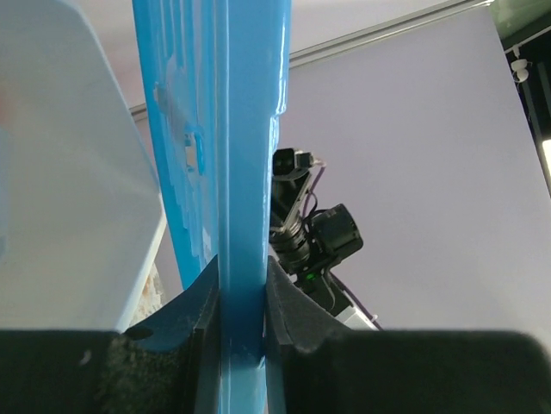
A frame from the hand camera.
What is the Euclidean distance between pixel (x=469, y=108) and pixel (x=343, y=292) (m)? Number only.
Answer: 0.664
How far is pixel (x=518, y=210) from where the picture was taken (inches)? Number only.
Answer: 38.1
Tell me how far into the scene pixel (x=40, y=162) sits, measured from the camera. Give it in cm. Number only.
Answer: 37.9
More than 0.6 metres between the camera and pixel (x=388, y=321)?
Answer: Yep
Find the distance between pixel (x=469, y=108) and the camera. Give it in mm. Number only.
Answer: 956
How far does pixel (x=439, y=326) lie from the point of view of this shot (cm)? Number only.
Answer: 96.3
